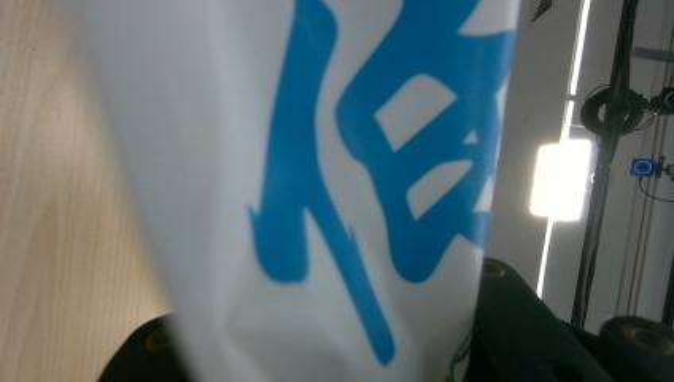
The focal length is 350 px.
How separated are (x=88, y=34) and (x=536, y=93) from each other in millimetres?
2038

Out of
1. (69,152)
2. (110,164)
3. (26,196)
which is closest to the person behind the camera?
(26,196)

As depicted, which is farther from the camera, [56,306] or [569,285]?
[569,285]

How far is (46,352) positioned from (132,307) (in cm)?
8.1

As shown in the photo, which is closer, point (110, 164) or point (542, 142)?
point (110, 164)

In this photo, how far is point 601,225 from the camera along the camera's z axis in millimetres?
1819

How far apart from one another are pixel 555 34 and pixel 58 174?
2124mm

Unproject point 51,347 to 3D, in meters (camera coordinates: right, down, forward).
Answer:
(-0.155, 0.086, 0.187)

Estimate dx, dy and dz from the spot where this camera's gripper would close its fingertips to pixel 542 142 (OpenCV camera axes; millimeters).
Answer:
(1090, -264, 1717)

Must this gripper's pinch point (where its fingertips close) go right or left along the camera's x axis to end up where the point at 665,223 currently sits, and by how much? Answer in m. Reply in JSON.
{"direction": "right", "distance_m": 1.689}

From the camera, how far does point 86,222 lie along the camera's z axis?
201 mm

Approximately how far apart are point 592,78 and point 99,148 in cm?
207.6

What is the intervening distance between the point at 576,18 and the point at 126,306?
2169 mm

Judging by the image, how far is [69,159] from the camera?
0.596 feet

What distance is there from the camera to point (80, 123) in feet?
0.610

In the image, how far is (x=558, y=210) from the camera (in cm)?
182.4

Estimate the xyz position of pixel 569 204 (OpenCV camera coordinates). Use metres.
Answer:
(1.235, 0.073, 1.815)

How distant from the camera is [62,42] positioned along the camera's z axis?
6.62 inches

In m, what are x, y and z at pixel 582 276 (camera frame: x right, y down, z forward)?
(1.329, 0.460, 1.851)

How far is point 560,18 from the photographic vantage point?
1698 millimetres

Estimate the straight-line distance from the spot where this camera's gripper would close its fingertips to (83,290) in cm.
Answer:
19.4

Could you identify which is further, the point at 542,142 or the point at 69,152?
the point at 542,142

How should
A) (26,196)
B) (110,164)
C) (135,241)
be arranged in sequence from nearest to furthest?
(26,196) < (110,164) < (135,241)

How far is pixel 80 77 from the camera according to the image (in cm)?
18.2

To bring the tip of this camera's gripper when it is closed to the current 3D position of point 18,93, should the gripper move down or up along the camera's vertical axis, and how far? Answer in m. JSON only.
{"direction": "up", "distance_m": 0.049}

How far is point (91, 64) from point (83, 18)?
2.3 cm

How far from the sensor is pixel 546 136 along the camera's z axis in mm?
1821
